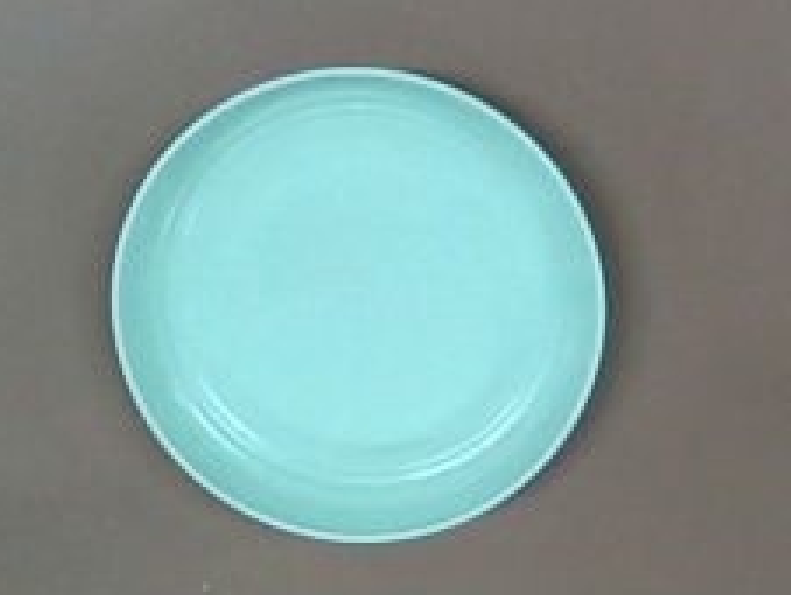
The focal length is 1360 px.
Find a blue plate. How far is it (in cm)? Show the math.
Pixel: (355, 274)
Endpoints: (113, 304), (603, 304)
Size in pixels = 603 - 113 = 490 px
True size: about 19.9 cm
Depth = focal length * true size / size in pixels = 1360 * 19.9 / 490 = 55.2 cm
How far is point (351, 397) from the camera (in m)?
0.574
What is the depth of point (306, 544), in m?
0.594
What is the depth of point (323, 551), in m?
0.595
